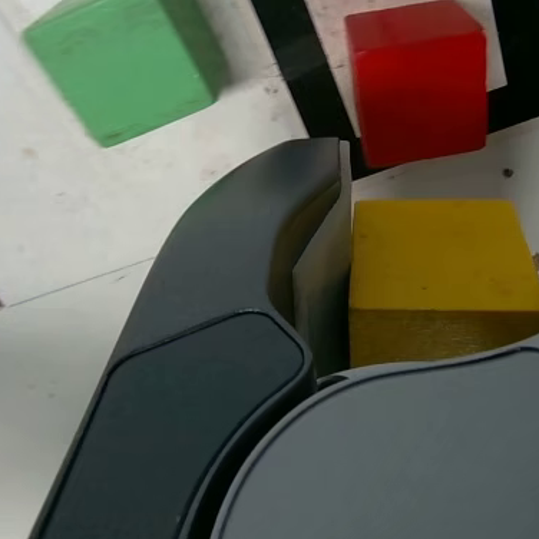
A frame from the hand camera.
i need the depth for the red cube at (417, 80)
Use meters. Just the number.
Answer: 0.171
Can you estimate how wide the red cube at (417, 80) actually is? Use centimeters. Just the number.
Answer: 4.1
